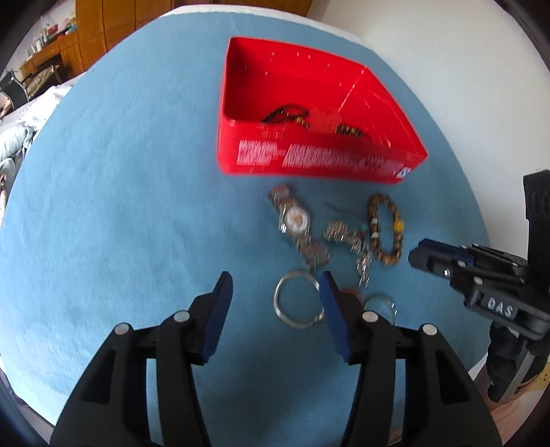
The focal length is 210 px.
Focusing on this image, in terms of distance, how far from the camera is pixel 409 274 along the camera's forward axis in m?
0.21

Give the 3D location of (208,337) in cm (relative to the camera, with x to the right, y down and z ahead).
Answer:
(-2.5, 4.2, 7.0)

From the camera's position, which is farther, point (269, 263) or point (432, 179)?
point (432, 179)

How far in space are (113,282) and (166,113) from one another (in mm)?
206

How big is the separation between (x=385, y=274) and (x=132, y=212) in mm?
263

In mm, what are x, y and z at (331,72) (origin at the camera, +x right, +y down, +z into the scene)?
(102, -279, 301)

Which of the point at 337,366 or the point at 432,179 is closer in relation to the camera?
the point at 337,366

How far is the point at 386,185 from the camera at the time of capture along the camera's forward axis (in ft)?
0.84

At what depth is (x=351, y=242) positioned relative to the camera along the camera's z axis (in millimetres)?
200

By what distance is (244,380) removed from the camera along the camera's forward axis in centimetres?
13.5

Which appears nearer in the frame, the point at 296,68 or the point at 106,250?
the point at 106,250

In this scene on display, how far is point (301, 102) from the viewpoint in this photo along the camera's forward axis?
0.28m

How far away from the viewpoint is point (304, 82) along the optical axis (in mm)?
310

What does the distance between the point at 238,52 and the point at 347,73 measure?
199 mm

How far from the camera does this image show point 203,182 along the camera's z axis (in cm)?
19.2

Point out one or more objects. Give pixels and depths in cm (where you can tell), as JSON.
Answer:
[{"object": "silver bangle", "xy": [297, 301]}, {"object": "silver chain", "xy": [347, 237]}, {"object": "brown bead bracelet", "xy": [384, 230]}, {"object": "silver watch", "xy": [292, 220], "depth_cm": 19.0}, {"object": "red tray", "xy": [309, 158], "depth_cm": 19.6}]

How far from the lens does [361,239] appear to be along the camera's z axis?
20.5cm

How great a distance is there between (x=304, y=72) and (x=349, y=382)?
1.465ft
